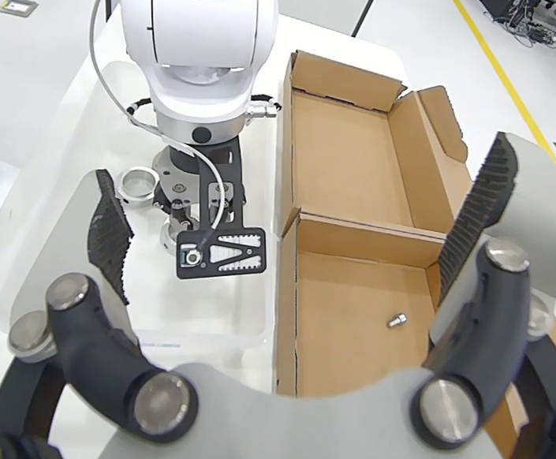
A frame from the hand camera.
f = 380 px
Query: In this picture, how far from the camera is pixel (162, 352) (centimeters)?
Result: Roughly 39 centimeters from the viewpoint.
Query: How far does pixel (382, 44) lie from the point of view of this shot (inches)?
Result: Around 89 inches.
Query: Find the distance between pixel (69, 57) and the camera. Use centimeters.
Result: It's 153 centimeters away.
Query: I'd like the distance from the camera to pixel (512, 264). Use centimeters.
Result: That's 8 centimeters.
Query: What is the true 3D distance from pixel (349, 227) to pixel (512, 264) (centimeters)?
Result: approx 36 centimeters
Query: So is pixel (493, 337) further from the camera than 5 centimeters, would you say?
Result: Yes.
